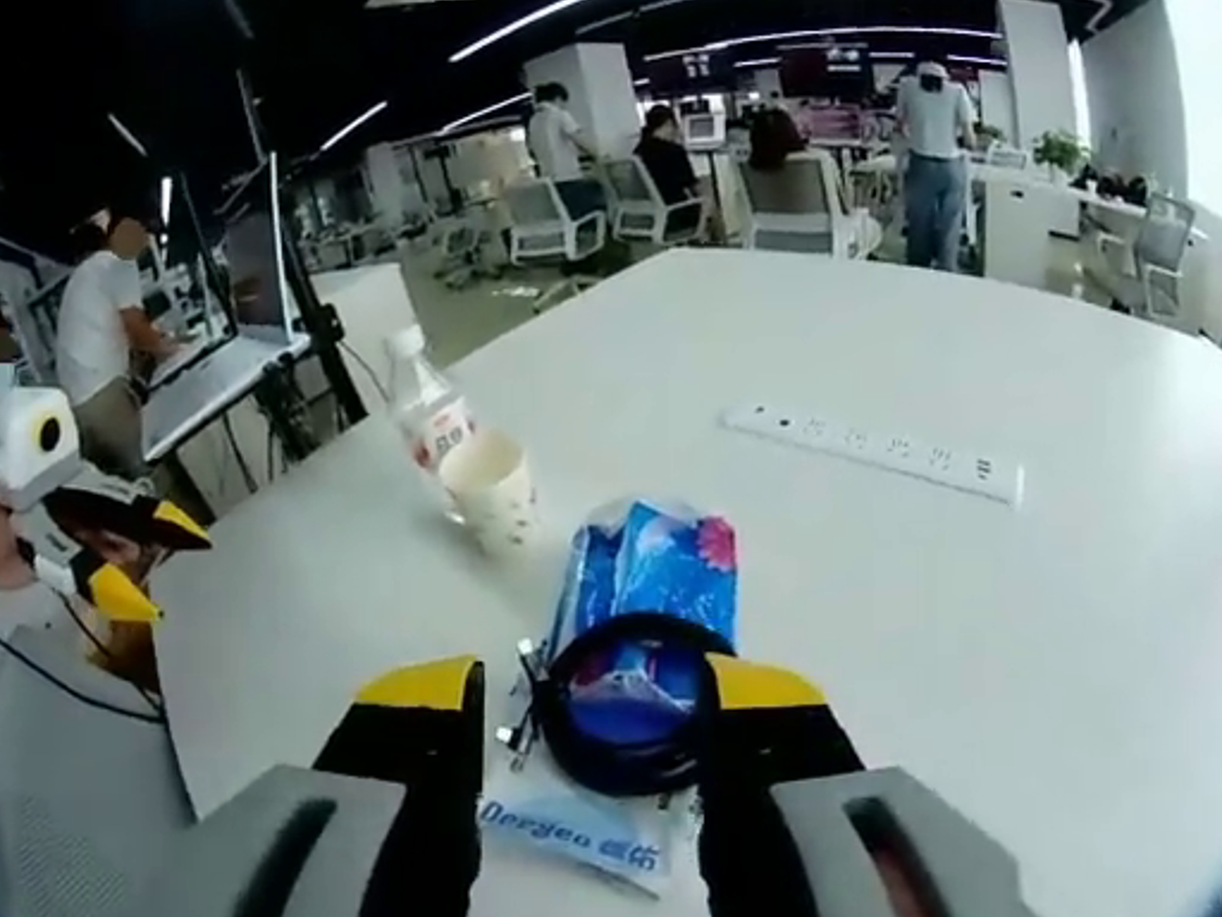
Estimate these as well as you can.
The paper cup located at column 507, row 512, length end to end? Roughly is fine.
~9 cm

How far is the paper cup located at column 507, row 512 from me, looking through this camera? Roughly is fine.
~35 cm

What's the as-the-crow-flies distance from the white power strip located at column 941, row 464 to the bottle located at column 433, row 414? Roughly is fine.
~42 cm

